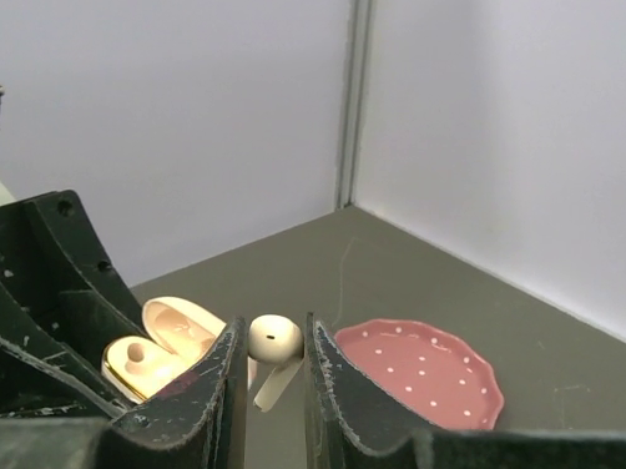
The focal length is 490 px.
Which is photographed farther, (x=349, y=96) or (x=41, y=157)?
(x=349, y=96)

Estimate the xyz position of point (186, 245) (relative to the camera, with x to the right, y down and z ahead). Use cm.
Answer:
(-20.4, 1.8, 78.1)

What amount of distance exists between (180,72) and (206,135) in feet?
0.322

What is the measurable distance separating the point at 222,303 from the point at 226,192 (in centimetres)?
21.3

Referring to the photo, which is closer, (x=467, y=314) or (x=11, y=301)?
(x=11, y=301)

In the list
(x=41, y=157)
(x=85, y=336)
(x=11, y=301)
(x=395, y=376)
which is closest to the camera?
(x=11, y=301)

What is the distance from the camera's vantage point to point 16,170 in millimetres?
571

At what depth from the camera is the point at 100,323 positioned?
0.673 ft

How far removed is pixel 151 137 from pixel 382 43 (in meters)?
0.417

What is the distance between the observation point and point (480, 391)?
52.9 cm

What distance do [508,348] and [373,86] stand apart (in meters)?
0.499

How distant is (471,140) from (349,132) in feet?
0.781

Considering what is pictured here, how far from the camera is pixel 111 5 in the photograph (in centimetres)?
57.9

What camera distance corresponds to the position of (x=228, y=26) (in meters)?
0.691

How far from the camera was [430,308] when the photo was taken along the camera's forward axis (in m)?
0.674

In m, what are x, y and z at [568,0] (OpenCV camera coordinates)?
(0.306, -0.281, 0.614)

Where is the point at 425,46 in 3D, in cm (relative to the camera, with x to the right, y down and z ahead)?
(17.3, -28.9, 77.7)

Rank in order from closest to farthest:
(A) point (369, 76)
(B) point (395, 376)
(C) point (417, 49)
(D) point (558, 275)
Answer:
(B) point (395, 376)
(D) point (558, 275)
(C) point (417, 49)
(A) point (369, 76)

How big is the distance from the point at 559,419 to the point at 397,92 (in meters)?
0.556

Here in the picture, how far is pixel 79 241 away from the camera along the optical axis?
8.38 inches

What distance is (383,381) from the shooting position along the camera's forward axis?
20.97 inches

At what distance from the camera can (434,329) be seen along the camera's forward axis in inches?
23.53

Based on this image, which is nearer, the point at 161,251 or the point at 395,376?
the point at 395,376
